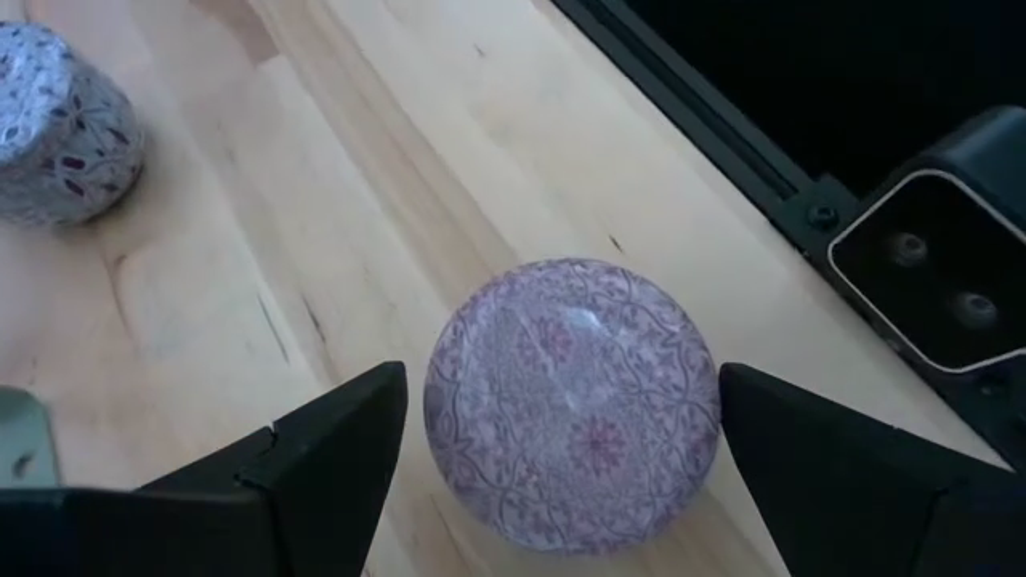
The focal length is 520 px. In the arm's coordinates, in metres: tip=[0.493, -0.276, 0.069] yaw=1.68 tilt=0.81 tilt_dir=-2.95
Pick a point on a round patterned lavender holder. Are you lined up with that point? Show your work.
Round patterned lavender holder: pixel (569, 401)
Spot straight below the gripper: (565, 384)
Offset right in the image ≈ 0.000 m
Offset up in the image ≈ -0.005 m
Image right, in the arm's axes = (cos(yaw), sin(yaw)) = (cos(1.68), sin(1.68)) = (-0.109, 0.994)
Image up, in the arm's axes = (-sin(yaw), cos(yaw)) = (-0.994, -0.109)
Move = offset right · image right + offset up · image up = 0.000 · (-0.109, 0.994) + (-0.005) · (-0.994, -0.109) = (0.005, 0.001) m
Target = tip + move = (0.493, -0.276) + (0.005, 0.001) = (0.498, -0.275) m
Length of the move = √(0.005² + 0.001²) = 0.005 m
Lined up (within 0.02 m)? 0.005 < 0.02, so yes
